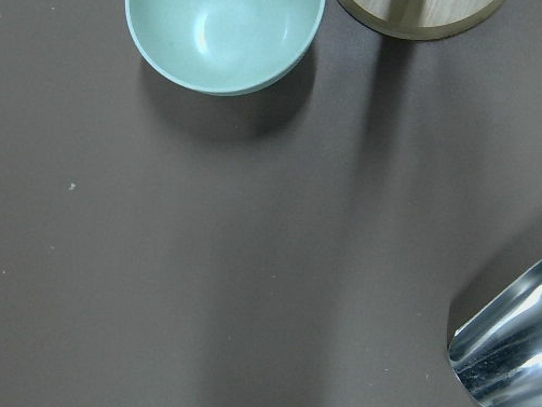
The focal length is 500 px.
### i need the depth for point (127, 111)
Point (127, 111) is at a depth of 38.8 centimetres.

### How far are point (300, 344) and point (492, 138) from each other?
Point (300, 344) and point (492, 138) are 20.0 centimetres apart.

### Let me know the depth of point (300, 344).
From the viewpoint of this photo, point (300, 344) is 35.5 centimetres away.

